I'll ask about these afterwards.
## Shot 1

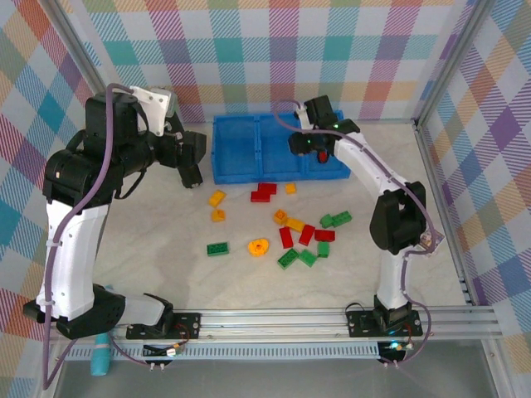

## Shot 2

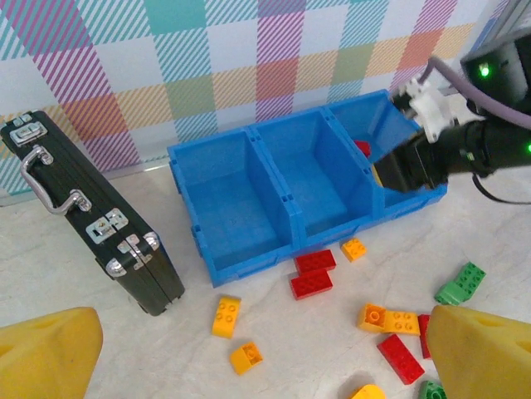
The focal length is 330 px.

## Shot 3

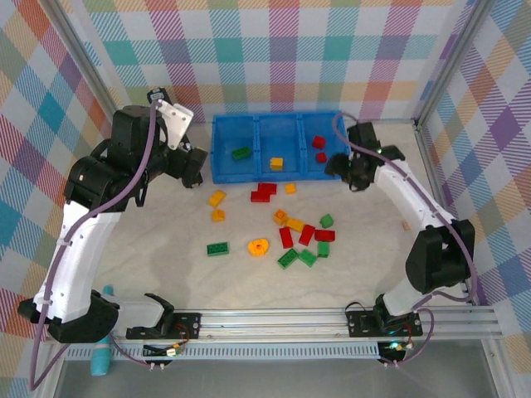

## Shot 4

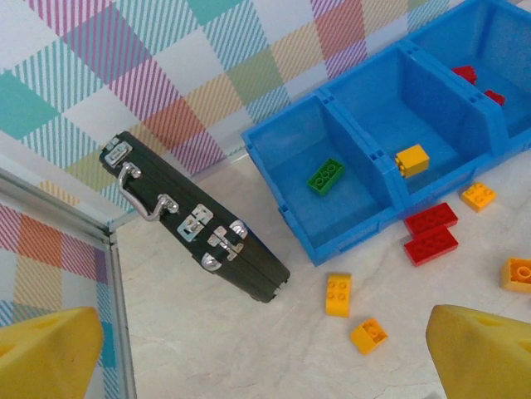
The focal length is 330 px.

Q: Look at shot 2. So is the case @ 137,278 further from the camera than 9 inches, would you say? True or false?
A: True.
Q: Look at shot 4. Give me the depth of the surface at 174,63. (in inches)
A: 20.6 inches.
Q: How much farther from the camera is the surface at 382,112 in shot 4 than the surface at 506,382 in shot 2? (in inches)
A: 21.4 inches.
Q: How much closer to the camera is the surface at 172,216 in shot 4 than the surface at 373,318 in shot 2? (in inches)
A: 4.5 inches.
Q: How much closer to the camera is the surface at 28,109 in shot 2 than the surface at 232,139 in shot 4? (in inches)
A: 6.5 inches.
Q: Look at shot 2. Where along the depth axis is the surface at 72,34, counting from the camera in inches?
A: 18.2 inches.
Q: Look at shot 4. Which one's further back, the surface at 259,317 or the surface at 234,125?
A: The surface at 234,125.
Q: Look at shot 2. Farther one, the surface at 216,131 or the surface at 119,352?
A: The surface at 216,131.
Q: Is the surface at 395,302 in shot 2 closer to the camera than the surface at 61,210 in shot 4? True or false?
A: True.
